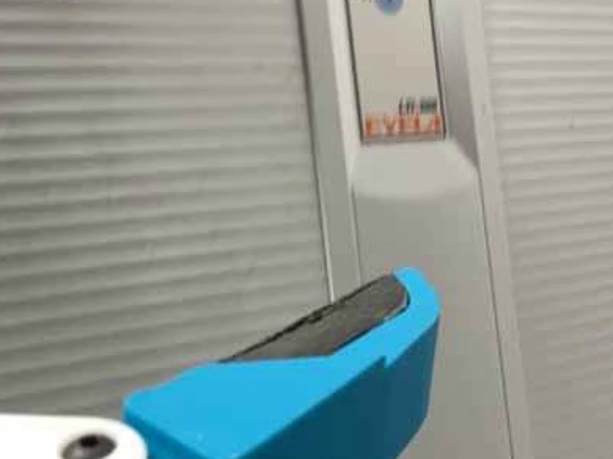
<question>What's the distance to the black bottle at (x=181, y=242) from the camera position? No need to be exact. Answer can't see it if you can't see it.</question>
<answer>can't see it</answer>
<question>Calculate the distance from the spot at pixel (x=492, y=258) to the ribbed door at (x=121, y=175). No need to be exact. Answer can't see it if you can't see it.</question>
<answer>14cm.</answer>
